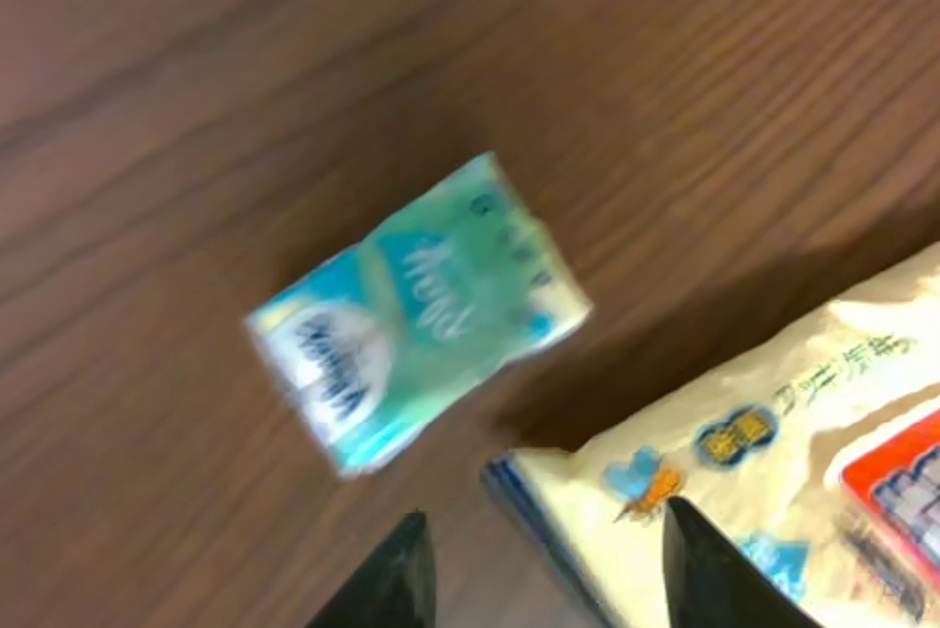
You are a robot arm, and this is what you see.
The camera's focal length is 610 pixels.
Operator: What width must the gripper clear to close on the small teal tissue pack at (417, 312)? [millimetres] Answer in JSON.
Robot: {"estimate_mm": 46}
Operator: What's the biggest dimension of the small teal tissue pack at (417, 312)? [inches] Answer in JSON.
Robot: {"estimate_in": 3.0}
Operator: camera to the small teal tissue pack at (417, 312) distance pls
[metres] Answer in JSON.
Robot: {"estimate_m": 0.151}
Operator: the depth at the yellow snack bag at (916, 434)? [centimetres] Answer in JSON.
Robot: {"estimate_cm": 15.2}
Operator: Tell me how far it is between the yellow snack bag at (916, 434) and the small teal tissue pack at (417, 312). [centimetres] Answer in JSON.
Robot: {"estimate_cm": 12.8}
